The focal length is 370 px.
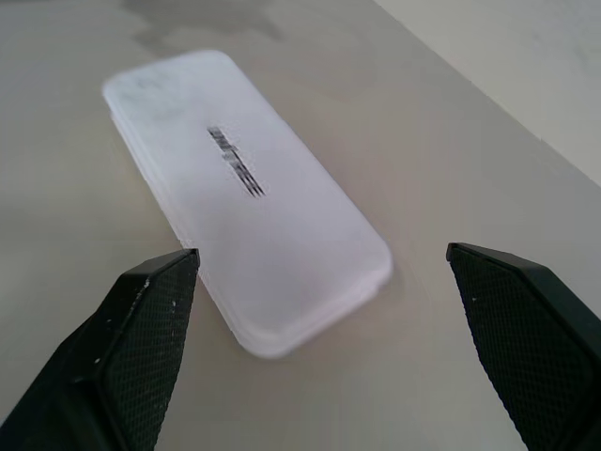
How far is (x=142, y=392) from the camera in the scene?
6.5cm

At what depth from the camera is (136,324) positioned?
6.4 centimetres

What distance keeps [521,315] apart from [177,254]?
77 mm

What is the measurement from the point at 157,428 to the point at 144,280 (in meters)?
0.03

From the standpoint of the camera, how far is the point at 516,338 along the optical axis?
0.07 metres

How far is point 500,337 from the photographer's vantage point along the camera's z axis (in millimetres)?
77

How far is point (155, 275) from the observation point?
7.4cm

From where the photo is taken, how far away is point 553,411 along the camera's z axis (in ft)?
0.20

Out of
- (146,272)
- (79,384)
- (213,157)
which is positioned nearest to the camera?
(79,384)

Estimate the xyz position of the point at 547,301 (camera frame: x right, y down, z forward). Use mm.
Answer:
(45, 14, 65)

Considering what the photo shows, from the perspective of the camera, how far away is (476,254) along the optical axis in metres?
0.09

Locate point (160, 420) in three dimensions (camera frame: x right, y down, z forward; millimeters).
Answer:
(-26, 38, 72)

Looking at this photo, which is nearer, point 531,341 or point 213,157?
point 531,341

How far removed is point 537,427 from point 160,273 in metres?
0.08

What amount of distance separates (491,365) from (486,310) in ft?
0.04

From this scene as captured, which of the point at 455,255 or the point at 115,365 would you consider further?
the point at 455,255

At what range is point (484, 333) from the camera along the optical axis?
0.08m

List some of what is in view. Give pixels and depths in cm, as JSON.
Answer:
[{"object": "pencil case", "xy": [248, 198], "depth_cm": 21.5}]
